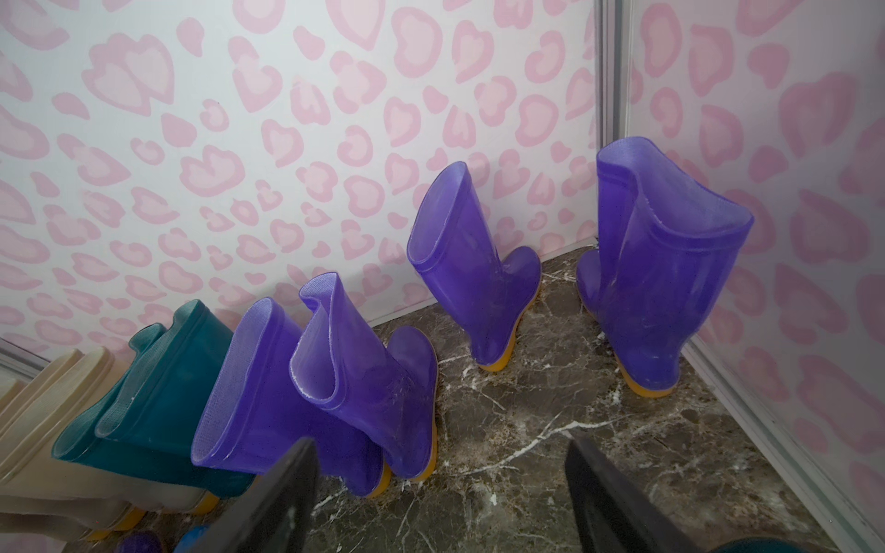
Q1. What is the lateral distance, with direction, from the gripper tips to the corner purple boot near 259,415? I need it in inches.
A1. Approximately 6.4 in to the left.

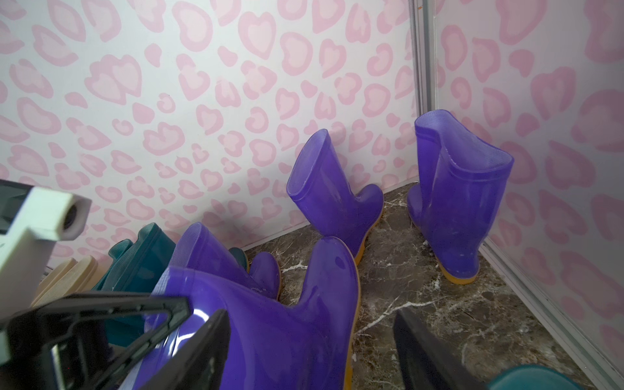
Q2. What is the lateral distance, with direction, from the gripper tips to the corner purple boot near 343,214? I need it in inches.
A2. Approximately 2.6 in to the right.

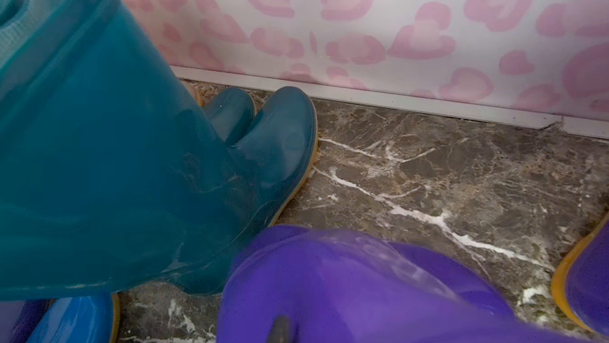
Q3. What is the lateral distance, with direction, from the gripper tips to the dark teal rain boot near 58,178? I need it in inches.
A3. Approximately 4.6 in to the left.

